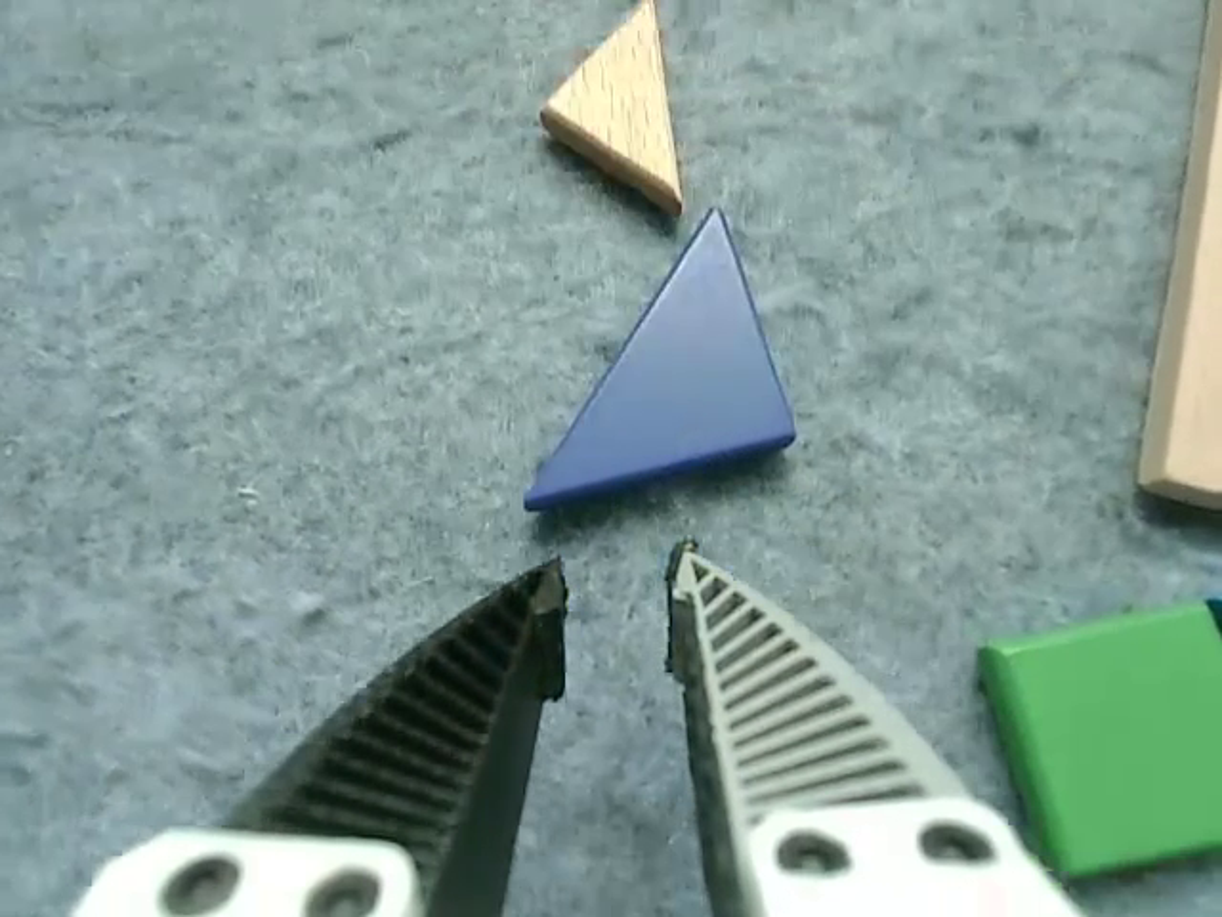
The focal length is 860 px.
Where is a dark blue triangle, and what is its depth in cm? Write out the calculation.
Pixel: (686, 379)
Opposite edges: (618, 356), (763, 452)
Size in pixels = √((763 − 618)² + (452 − 356)²) = 174 px
Physical size ≈ 2.9 cm
Depth = focal length × physical size / size in pixels = 860 × 2.9 / 174 = 14.3 cm
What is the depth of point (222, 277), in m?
0.167
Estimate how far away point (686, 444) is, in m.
0.143
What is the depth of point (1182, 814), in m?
0.124
